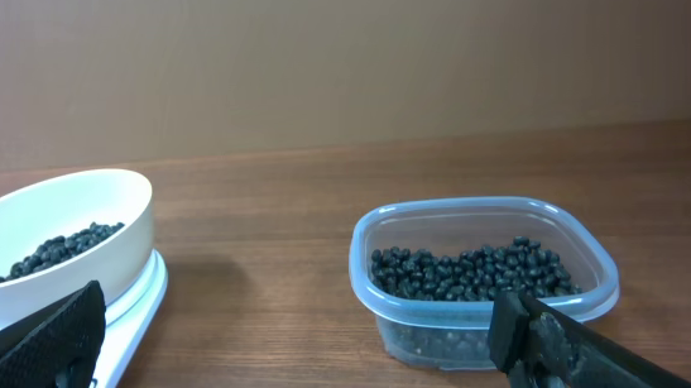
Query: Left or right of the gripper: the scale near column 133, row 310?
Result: left
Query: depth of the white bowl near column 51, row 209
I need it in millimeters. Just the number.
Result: 396
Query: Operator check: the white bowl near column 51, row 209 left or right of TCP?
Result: left
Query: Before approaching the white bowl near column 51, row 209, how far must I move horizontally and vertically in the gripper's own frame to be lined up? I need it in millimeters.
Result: left: 248; down: 137
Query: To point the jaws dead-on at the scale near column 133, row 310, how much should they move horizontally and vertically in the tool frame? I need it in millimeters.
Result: left: 141; down: 179
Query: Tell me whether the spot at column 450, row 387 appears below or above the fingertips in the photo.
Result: below
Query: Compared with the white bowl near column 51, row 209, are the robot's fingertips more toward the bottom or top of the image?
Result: bottom
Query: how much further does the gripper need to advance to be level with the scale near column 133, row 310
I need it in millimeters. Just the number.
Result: 180
